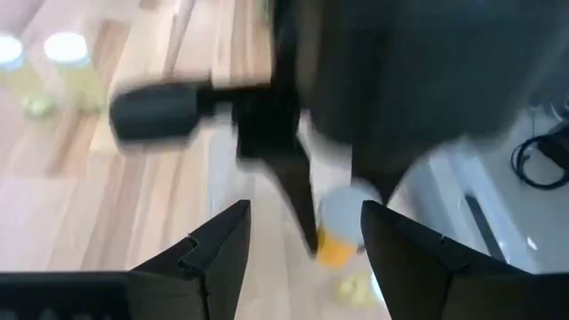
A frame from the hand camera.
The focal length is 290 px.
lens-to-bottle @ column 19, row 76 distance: 8.2 inches
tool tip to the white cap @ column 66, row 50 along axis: 5.1 inches
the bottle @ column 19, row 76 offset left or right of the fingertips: 8.0 inches left
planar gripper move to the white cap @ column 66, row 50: 6.7 inches left / 2.3 inches up
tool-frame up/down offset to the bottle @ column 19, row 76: 1.6 inches up
